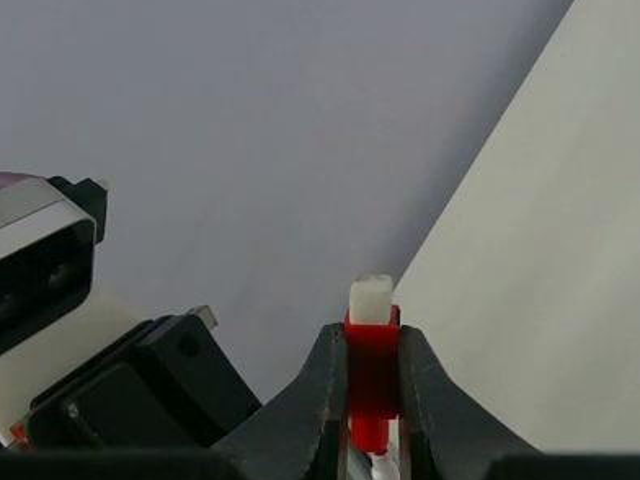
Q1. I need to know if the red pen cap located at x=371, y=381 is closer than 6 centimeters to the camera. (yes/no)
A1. no

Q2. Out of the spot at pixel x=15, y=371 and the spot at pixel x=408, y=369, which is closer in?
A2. the spot at pixel x=408, y=369

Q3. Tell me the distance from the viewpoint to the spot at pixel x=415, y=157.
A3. 68.0 centimeters

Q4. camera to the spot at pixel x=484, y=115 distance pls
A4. 69.0 centimeters

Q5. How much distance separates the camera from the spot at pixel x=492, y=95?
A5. 68.6 centimeters

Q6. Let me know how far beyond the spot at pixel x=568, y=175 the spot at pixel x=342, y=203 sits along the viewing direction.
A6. 13.3 centimeters

